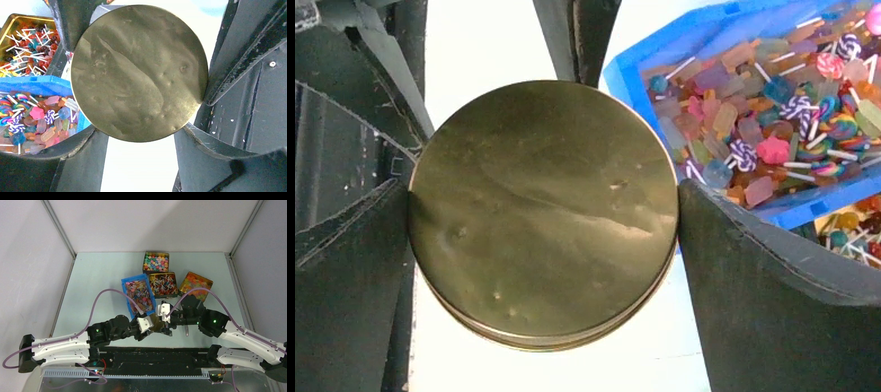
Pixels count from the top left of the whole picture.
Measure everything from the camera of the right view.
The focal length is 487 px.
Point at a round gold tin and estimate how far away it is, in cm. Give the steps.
Location: (541, 212)
Opposite edges: (543, 80), (543, 350)
Apparent size = 350 - 80 = 270 px
Real size ≈ 8.0 cm
Depth = focal length * real size / apparent size = 487 * 8.0 / 270 = 14.4 cm
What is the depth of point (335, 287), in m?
0.095
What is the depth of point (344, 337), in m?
0.099
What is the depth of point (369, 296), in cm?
11.3
